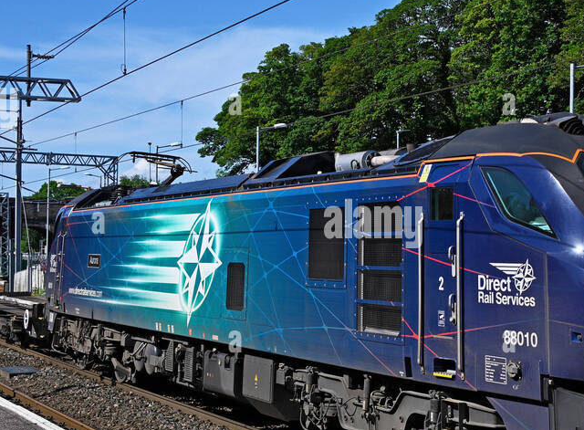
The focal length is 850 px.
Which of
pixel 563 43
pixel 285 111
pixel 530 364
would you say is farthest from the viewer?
pixel 285 111

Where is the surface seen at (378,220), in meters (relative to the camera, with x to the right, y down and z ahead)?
(0.94, 0.06, 9.24)

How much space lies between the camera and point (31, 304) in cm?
2392

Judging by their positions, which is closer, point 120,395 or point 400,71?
point 120,395

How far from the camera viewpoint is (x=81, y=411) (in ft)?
47.8

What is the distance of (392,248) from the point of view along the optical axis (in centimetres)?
904

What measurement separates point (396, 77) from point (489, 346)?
4073cm

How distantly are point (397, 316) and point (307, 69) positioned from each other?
51718 millimetres

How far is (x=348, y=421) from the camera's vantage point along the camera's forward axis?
9.91 m

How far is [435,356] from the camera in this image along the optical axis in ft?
27.1

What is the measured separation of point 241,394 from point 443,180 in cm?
550

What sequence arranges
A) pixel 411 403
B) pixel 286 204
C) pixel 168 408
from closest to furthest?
pixel 411 403 < pixel 286 204 < pixel 168 408

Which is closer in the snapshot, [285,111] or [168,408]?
[168,408]

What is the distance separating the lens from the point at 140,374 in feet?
56.6

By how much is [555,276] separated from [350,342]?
3.12 meters

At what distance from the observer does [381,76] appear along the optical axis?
4857 cm

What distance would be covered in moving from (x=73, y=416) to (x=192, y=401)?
2142 mm

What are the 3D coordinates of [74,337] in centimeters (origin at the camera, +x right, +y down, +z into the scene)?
(-476, 271, 1915)

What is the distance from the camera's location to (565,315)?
22.7 ft

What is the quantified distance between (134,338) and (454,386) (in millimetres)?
9485

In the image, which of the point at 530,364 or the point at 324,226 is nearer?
the point at 530,364

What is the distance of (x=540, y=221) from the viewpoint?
7.28 m

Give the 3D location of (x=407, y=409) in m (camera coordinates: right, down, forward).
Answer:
(1.23, 2.07, 8.89)
